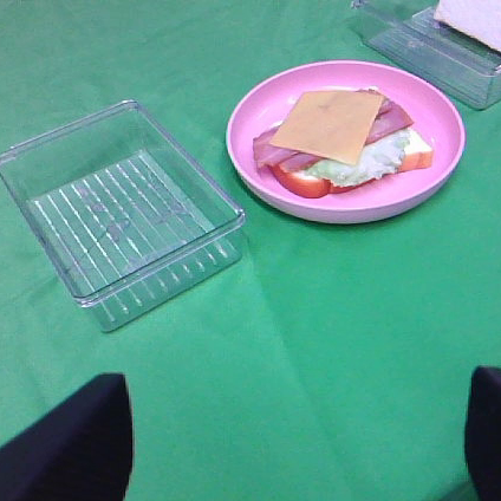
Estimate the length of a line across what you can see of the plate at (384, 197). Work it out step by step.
Physical size ~ 20.8 cm
Edges: (227, 141), (463, 141)
Size in pixels = 463 - 227 = 236 px
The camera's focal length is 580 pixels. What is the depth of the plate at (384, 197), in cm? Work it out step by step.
Depth = focal length * physical size / size in pixels = 580 * 20.8 / 236 = 51.1 cm
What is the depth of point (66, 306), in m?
0.44
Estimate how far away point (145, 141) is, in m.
0.55
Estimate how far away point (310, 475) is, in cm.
35.6
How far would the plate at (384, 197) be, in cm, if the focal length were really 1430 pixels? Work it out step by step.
Depth = focal length * physical size / size in pixels = 1430 * 20.8 / 236 = 126.0 cm
